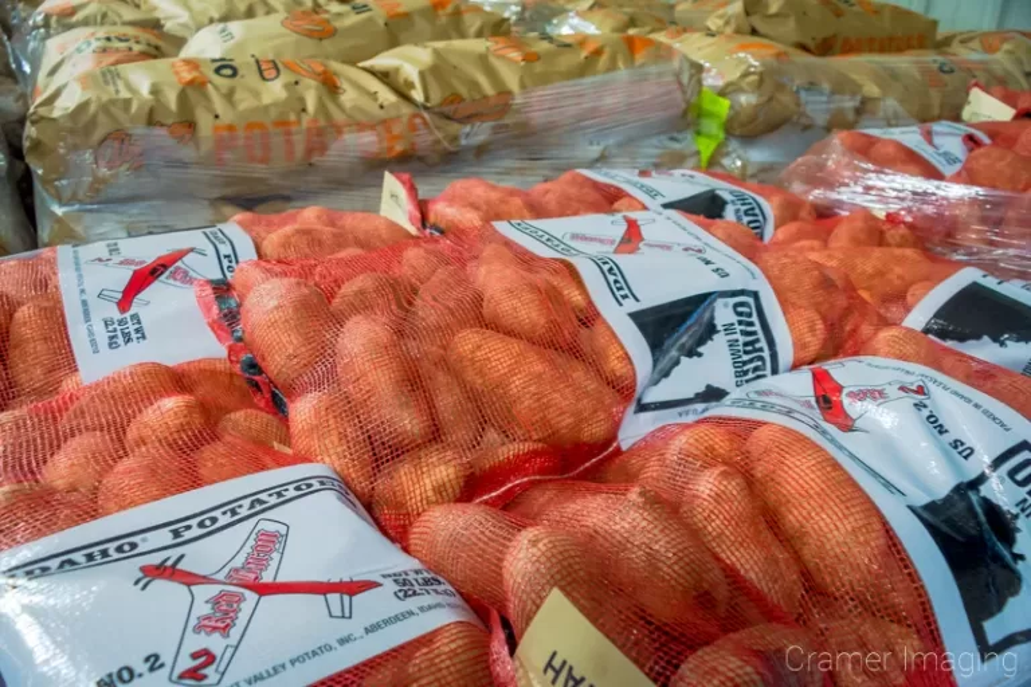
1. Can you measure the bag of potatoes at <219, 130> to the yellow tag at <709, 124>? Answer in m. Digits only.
0.89
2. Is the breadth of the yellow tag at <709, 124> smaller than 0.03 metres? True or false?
False
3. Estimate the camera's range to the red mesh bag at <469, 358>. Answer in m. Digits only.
1.10
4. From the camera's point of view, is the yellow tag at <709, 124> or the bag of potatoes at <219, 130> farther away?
yellow tag
